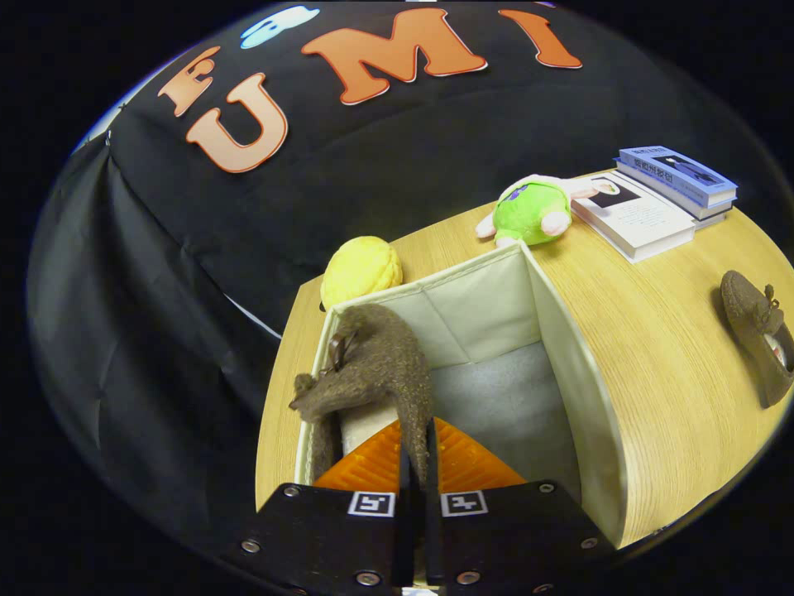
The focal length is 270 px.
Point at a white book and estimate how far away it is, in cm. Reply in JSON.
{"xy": [634, 213], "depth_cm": 32.1}
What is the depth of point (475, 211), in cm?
62.2
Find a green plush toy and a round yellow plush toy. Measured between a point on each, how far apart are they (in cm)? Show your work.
Green plush toy: pixel (534, 212), depth: about 33.3 cm
Round yellow plush toy: pixel (361, 268), depth: about 43.7 cm
Difference in the image plane: about 26.9 cm
Depth difference = 43.7 - 33.3 = 10.4 cm
Distance = sqrt(difference in the image plane^2 + depth difference^2) = sqrt(26.9^2 + 10.4^2) = 28.8 cm
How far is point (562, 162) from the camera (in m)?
0.55
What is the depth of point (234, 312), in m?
0.81
